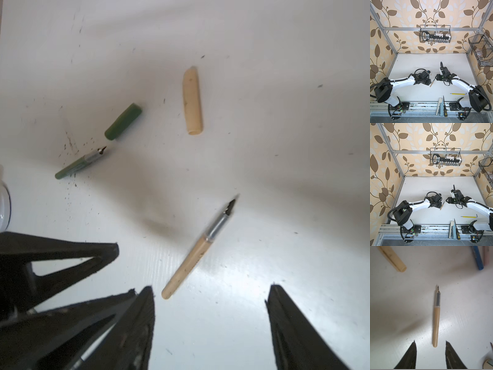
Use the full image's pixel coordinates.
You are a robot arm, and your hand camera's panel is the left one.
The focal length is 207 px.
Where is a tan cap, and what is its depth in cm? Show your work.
Pixel: (192, 101)
Endpoints: (189, 68), (194, 135)
Size in pixels = √((194 - 189)² + (135 - 68)²) = 67 px
Real size ≈ 6.1 cm
Distance = focal length × real size / size in pixels = 207 × 6.1 / 67 = 18.8 cm
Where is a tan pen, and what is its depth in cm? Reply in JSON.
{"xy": [197, 253], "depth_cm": 20.2}
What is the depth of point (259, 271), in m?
0.173
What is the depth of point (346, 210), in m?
0.145
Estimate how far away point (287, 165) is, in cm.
16.4
